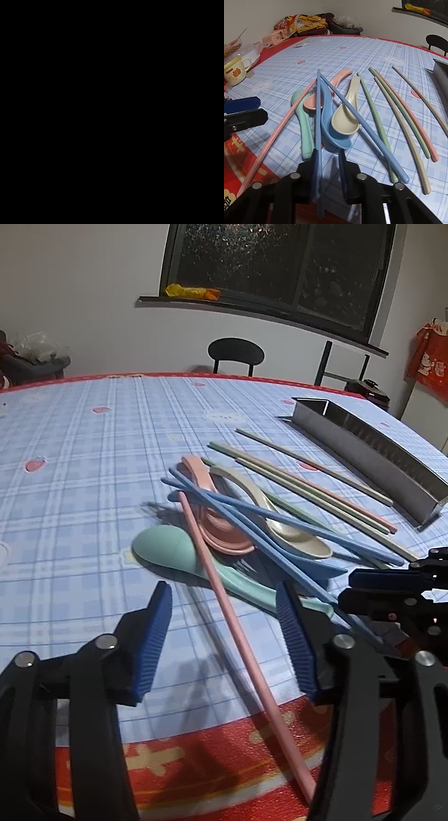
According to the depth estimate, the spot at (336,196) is eleven centimetres from the camera.
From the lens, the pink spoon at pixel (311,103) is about eighteen centimetres away.
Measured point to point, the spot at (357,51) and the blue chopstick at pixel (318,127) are thirty-two centimetres apart.
